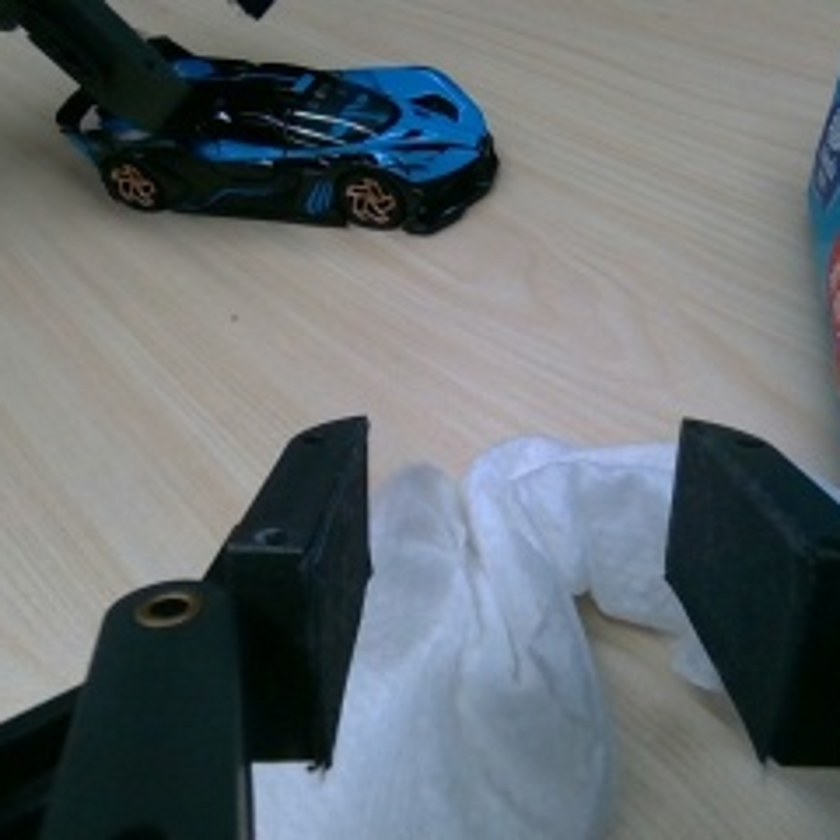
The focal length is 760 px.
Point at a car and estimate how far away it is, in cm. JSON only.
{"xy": [285, 148], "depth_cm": 25.0}
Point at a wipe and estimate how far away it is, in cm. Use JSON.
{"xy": [477, 684], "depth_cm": 14.6}
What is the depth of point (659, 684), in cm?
14.8
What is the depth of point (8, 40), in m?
0.40
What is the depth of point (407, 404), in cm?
20.1
